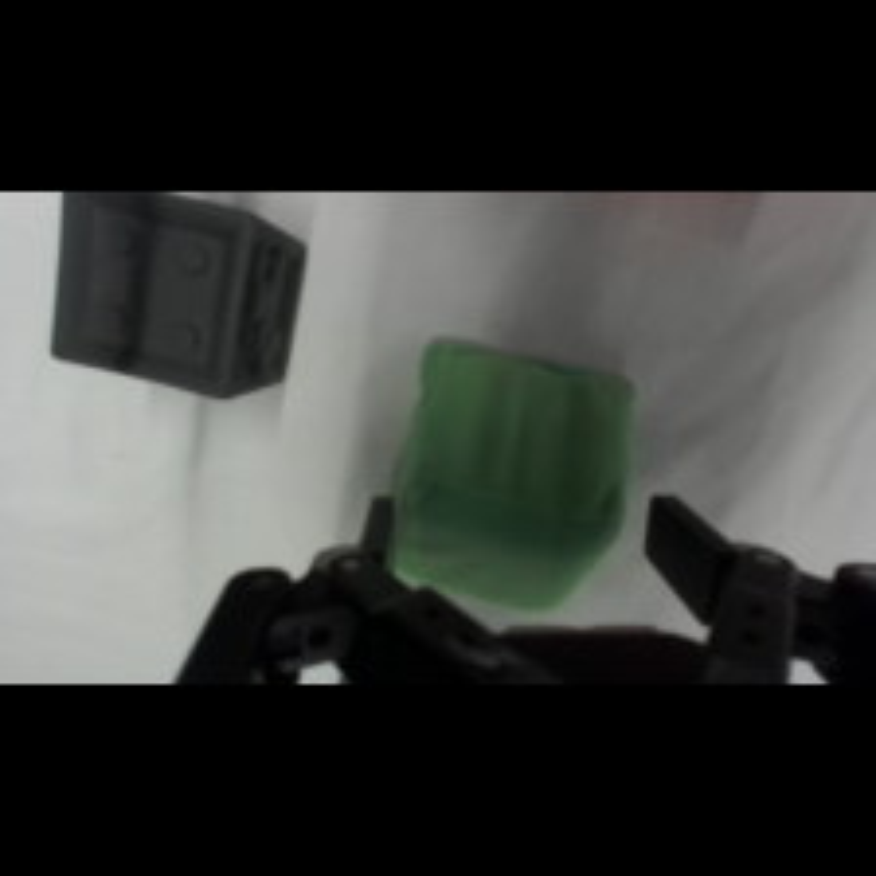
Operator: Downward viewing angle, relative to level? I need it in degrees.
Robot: approximately 78 deg
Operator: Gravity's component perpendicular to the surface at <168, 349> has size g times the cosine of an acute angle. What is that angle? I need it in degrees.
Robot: approximately 8 deg
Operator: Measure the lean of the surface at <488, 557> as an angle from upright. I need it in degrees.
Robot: approximately 72 deg
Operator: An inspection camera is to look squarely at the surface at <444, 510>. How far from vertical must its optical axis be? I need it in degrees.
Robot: approximately 6 deg
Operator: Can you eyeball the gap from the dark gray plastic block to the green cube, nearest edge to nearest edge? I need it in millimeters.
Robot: approximately 52 mm
